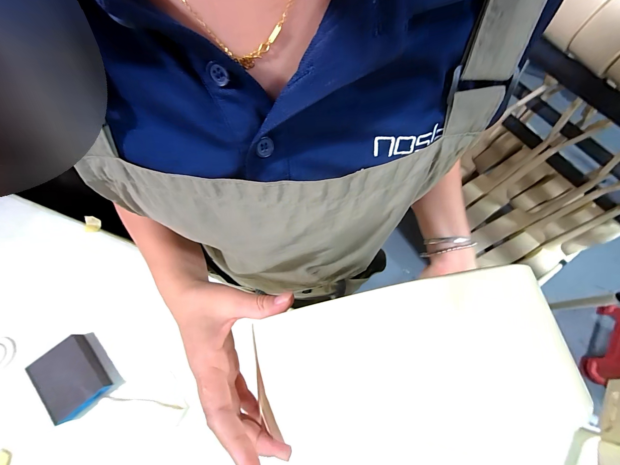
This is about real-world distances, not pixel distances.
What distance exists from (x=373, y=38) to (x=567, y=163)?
3.479 feet

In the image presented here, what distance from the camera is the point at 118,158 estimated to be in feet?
0.512

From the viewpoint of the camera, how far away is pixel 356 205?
0.164 meters

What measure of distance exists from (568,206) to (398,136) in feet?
3.273

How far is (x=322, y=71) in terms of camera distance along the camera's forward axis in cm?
11.1

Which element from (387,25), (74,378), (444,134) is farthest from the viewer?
(74,378)

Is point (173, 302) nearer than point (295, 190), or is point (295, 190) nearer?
point (295, 190)

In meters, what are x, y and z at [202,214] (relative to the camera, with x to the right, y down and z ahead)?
(-0.070, -0.012, 0.170)

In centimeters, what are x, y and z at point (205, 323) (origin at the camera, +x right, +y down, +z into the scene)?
(-7.9, 6.9, 20.0)

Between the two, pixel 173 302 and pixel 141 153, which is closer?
pixel 141 153

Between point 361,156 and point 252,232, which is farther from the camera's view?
point 252,232

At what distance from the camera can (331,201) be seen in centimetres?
16.0

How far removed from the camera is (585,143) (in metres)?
0.780

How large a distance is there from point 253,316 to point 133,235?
18.2cm

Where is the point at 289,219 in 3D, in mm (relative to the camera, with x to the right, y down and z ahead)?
(-13, -8, 166)

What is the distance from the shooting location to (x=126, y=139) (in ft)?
0.510

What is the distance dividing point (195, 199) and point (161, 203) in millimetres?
26

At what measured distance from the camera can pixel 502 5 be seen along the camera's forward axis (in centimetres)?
11.7

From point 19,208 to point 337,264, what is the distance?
2.096 ft

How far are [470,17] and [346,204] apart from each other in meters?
0.106

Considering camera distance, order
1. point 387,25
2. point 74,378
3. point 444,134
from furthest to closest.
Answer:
1. point 74,378
2. point 444,134
3. point 387,25

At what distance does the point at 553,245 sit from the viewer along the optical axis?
33.28 inches

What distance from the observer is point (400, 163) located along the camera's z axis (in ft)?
0.501
